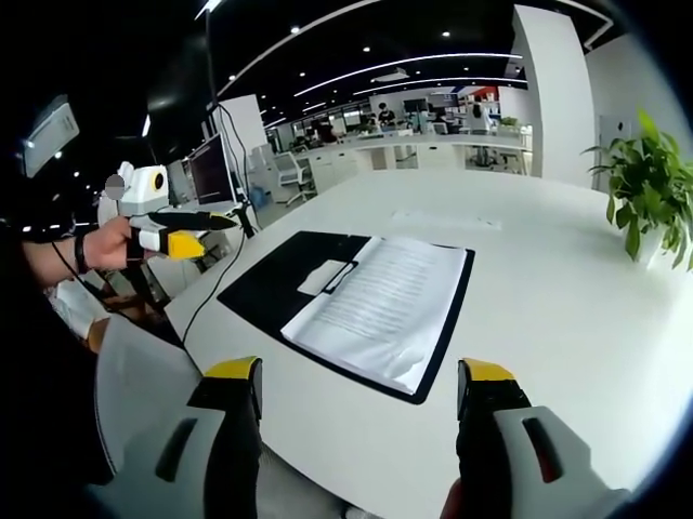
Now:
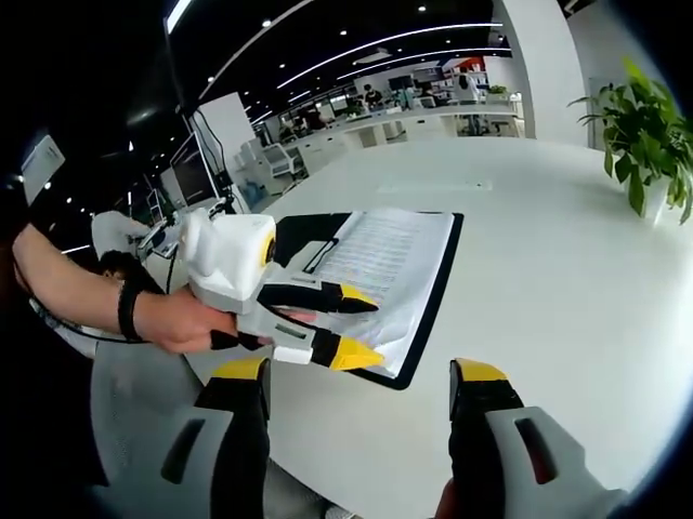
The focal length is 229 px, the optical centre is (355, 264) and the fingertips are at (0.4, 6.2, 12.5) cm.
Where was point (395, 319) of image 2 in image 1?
[414, 342]
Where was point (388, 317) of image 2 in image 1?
[408, 339]
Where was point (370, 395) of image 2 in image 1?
[387, 407]
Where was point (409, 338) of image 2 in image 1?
[426, 361]
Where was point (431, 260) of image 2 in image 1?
[446, 291]
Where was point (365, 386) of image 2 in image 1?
[383, 399]
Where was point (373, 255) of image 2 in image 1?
[392, 281]
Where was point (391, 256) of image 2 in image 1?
[409, 284]
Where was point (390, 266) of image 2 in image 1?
[409, 293]
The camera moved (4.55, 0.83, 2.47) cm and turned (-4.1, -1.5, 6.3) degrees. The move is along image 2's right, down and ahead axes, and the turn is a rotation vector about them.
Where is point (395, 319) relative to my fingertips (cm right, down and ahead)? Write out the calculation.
In image 1: (414, 342)
Lens distortion: too large to triangulate
Depth by eye ≈ 24.3 cm
Right of the camera ≈ 4.4 cm
Down from the camera ≈ 6.0 cm
From the fingertips = (right, down, depth) - fingertips = (4.4, 6.0, 24.3) - (0.4, 6.2, 12.5) = (4.0, -0.2, 11.8) cm
If I closed now, would that point be between the fingertips? no
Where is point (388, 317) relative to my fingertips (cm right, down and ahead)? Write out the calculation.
In image 1: (408, 339)
Lens distortion: too large to triangulate
Depth by eye ≈ 24.8 cm
Right of the camera ≈ 3.7 cm
Down from the camera ≈ 5.9 cm
From the fingertips = (right, down, depth) - fingertips = (3.7, 5.9, 24.8) - (0.4, 6.2, 12.5) = (3.3, -0.3, 12.3) cm
If I closed now, would that point be between the fingertips? no
